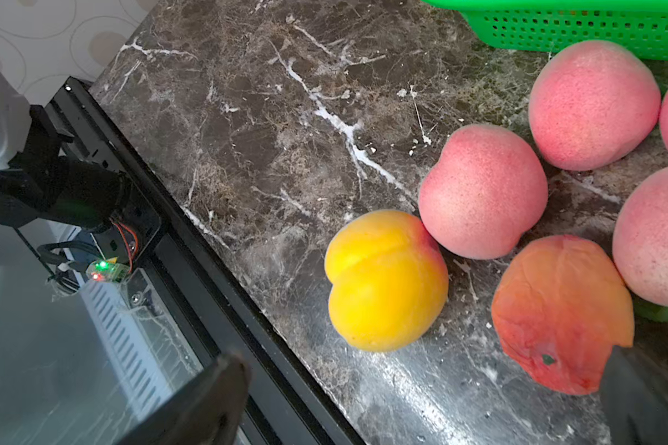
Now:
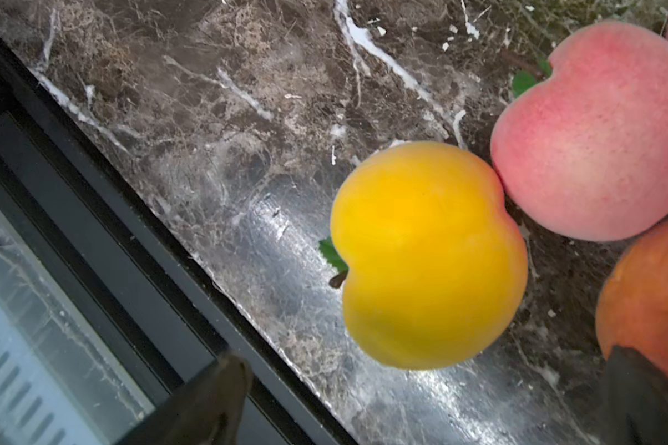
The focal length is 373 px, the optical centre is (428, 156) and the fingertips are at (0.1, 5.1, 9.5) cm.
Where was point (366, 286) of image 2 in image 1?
[337, 291]
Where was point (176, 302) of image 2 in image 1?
[252, 345]
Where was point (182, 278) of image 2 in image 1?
[255, 327]
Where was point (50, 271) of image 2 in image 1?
[182, 330]
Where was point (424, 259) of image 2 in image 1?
[365, 270]
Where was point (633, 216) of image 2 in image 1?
[488, 234]
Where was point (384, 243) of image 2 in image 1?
[345, 264]
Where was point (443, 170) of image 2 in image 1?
[381, 222]
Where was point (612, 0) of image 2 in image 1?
[512, 105]
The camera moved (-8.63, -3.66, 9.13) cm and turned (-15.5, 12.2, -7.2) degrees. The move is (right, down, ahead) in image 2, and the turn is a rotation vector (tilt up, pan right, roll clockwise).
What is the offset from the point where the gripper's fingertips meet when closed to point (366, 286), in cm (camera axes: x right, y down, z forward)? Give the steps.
Match in image 1: (337, 291)
Lens distortion: small
With the camera's turn undone = (337, 291) rotated by (15.5, -12.2, 7.2) degrees = (244, 173)
Shift in x = 244 − 366 = -122 px
Pixels from centre = 244 − 428 = -184 px
Depth = (focal length × move right − pixels from centre × move ahead) ÷ shift = (373 × (-8.63) − (-184) × 9.13) ÷ (-122) = (-3218.99 − (-1679.92)) ÷ (-122) = -1539.07 ÷ (-122) = 12.6 cm
Right of the camera ≈ -2.1 cm
Down from the camera ≈ 4.1 cm
Offset = (right, down, depth) − fingertips = (-2.1, 4.1, 12.6) − (0.1, 5.1, 9.5) = (-2.2, -1.0, 3.1) cm
Would the fingertips close on that exact spot? no
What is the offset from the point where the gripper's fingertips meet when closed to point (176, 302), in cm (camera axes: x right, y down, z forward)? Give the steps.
Match in image 1: (252, 345)
Lens distortion: small, but non-square pixels can throw off triangulation
Estimated depth ≈ 20.9 cm
Right of the camera ≈ -14.1 cm
Down from the camera ≈ 7.7 cm
Offset = (right, down, depth) − fingertips = (-14.1, 7.7, 20.9) − (0.1, 5.1, 9.5) = (-14.2, 2.6, 11.4) cm
Would the fingertips close on that exact spot? no
